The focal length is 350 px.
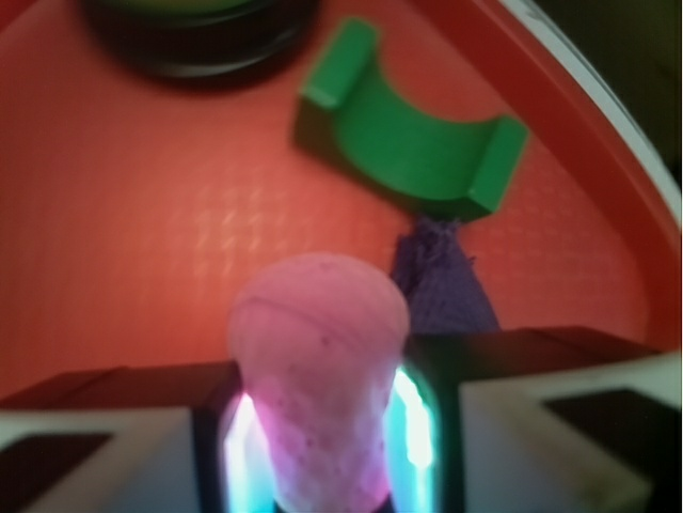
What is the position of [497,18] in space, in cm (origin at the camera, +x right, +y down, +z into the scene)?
(6.2, -8.7, 11.9)

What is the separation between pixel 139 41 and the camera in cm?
9.8

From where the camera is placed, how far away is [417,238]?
0.367 feet

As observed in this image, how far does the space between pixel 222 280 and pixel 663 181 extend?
20.3 cm

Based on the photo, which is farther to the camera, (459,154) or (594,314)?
(594,314)

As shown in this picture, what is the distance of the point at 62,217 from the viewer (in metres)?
0.108

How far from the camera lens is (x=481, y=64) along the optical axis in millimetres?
130

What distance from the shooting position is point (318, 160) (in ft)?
0.390

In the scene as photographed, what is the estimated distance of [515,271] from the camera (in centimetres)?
12.7

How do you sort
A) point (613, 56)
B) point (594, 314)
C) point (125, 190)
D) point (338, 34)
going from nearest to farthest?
point (338, 34)
point (125, 190)
point (594, 314)
point (613, 56)

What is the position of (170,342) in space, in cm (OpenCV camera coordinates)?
(-4.9, 2.5, 11.0)

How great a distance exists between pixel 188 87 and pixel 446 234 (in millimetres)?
97

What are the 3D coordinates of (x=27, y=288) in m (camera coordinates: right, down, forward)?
(-0.094, 0.008, 0.105)

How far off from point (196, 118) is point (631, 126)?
190 mm

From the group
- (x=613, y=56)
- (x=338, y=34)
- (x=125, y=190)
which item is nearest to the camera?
(x=338, y=34)

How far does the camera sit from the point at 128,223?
11.0 cm

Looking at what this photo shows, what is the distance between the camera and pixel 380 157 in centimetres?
10.9

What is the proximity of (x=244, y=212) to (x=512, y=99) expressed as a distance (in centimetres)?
11.0

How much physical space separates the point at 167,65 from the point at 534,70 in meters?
0.126

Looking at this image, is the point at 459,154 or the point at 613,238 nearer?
the point at 459,154

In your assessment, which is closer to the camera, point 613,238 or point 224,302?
point 224,302

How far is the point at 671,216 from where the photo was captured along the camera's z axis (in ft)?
0.414

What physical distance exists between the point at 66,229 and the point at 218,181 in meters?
0.051
